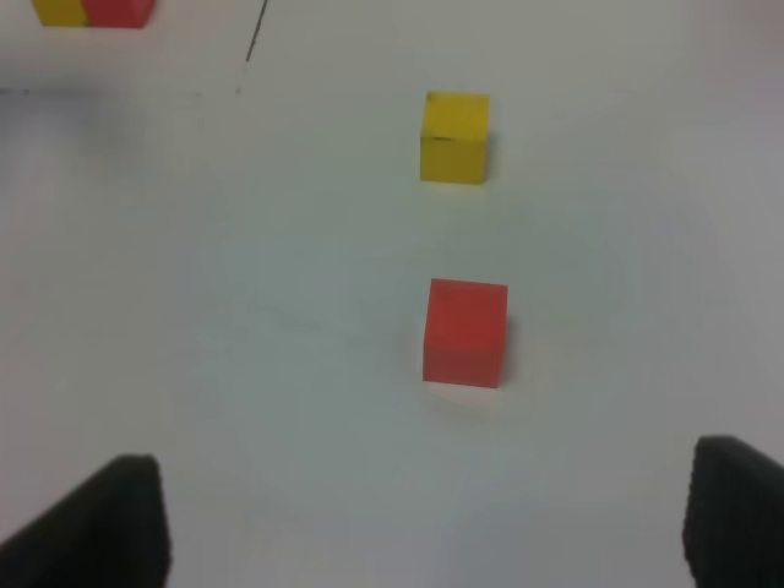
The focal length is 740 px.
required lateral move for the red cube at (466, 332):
Right.
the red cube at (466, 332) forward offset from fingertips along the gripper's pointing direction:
234 millimeters.
